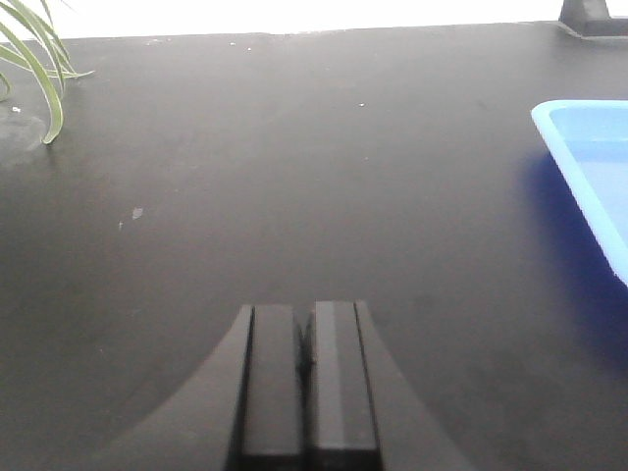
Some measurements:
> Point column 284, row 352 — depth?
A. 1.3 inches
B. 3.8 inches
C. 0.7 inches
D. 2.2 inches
B
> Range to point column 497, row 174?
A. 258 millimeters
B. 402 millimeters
B
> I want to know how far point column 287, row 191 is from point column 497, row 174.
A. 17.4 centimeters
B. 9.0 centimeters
A
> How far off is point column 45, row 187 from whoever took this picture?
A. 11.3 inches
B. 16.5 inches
B
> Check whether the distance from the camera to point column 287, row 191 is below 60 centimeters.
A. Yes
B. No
A
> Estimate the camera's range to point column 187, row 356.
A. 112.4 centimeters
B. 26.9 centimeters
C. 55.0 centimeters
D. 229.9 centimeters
B
